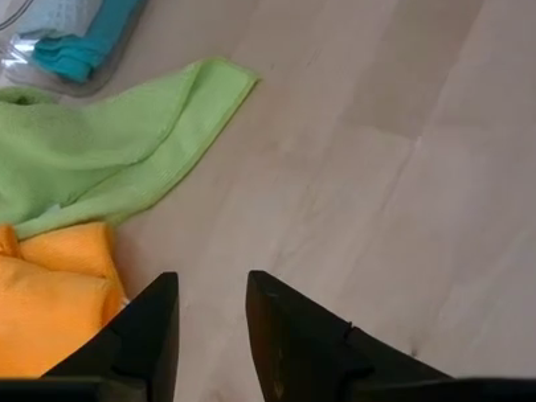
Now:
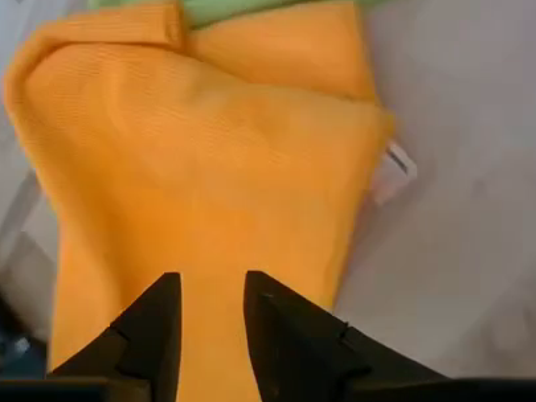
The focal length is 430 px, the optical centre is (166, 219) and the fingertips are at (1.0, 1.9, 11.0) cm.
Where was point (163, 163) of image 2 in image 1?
out of view
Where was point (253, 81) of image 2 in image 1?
[52, 270]
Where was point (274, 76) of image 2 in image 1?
[64, 266]
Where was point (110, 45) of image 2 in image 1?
out of view
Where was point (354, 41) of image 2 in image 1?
[104, 244]
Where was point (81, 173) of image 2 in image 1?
out of view
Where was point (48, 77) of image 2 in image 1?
out of view
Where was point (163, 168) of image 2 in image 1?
out of view
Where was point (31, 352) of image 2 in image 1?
out of view
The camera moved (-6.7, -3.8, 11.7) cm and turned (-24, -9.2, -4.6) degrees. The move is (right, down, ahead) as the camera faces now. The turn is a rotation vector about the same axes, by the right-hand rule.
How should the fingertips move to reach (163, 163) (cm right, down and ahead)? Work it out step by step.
Match in image 1: out of view, so can't triangulate
Depth by eye ~ 19.6 cm
Right of the camera = (x - centre x) * depth / focal length = (163 - 166) * 19.6 / 430 = -0.1 cm
Down from the camera = (y - centre y) * depth / focal length = (163 - 219) * 19.6 / 430 = -2.6 cm
From the fingertips = (right, down, depth) - fingertips = (-0.1, -2.6, 19.6) - (1.0, 1.9, 11.0) = (-1.1, -4.5, 8.6) cm
Between the fingers? no
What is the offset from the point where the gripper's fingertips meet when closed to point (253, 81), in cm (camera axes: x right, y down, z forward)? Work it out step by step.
Match in image 1: (52, 270)
Lens distortion: small
Without the rotation = (52, 270) rotated by (24, 9.2, 4.6) degrees = (125, 80)
Disparity in x = 125 - 253 = -128 px
Pixels from centre = 125 - 166 = -41 px
Depth = (focal length * move right - pixels from centre * move ahead) / disparity = (430 * (-6.7) - (-41) * 11.7) / (-128) = (-2881 - (-479.7)) / (-128) = -2401.3 / (-128) = 18.8 cm
Right of the camera = (x - centre x) * depth / focal length = (253 - 166) * 18.8 / 430 = 3.8 cm
Down from the camera = (y - centre y) * depth / focal length = (81 - 219) * 18.8 / 430 = -6.0 cm
From the fingertips = (right, down, depth) - fingertips = (3.8, -6.0, 18.8) - (1.0, 1.9, 11.0) = (2.8, -7.9, 7.8) cm
Between the fingers? no
